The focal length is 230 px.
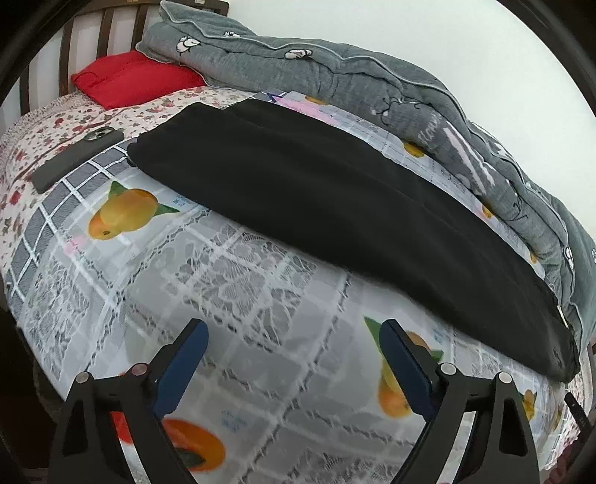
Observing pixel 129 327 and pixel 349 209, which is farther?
pixel 349 209

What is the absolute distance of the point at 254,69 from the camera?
0.412 m

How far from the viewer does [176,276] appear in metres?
0.136

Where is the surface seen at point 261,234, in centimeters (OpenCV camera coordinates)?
(-2.5, -1.8, 17.6)

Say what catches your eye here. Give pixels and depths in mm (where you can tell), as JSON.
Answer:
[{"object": "dark phone", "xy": [75, 156]}, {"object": "red pillow", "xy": [130, 76]}, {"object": "grey quilt", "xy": [372, 75], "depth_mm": 404}, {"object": "wooden headboard", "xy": [104, 22]}]

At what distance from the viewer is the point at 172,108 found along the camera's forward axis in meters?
0.312

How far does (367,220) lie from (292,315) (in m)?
0.110

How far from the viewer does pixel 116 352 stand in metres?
0.097

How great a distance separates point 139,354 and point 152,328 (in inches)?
0.73

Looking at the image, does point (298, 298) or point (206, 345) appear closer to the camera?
point (206, 345)

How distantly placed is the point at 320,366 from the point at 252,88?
1.930 ft

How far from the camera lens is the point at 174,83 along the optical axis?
1.234ft

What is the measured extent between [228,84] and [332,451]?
67.2cm

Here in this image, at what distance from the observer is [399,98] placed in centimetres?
41.2

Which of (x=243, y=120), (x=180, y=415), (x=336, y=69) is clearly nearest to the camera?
(x=180, y=415)

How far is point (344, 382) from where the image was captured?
0.399 feet

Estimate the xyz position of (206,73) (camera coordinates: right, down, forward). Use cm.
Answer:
(-22.4, -47.1, 41.2)

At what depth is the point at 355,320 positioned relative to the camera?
14.8 centimetres
